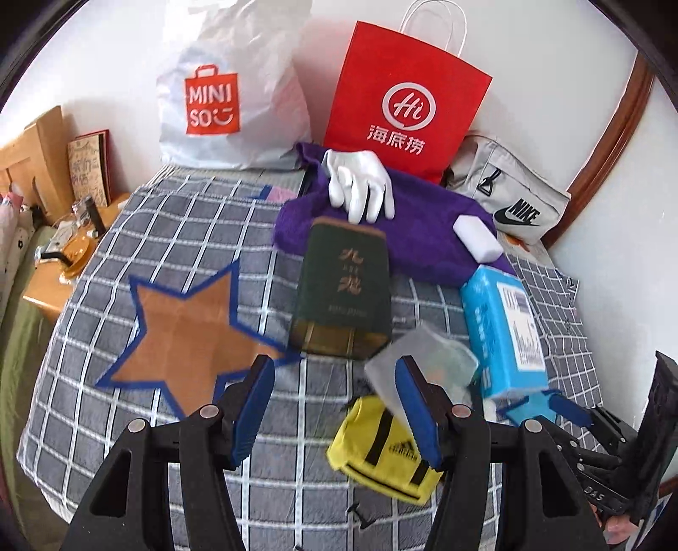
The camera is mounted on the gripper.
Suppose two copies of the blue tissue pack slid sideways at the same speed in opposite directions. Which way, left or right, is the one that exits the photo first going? right
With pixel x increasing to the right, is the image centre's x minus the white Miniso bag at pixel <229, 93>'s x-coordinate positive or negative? positive
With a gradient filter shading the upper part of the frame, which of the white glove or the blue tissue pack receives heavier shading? the white glove
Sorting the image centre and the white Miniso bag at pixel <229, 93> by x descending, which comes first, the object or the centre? the centre
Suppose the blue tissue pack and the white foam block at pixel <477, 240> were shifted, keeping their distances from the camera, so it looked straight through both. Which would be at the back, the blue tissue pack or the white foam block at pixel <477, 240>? the white foam block
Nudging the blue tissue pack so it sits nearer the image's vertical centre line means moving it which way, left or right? left
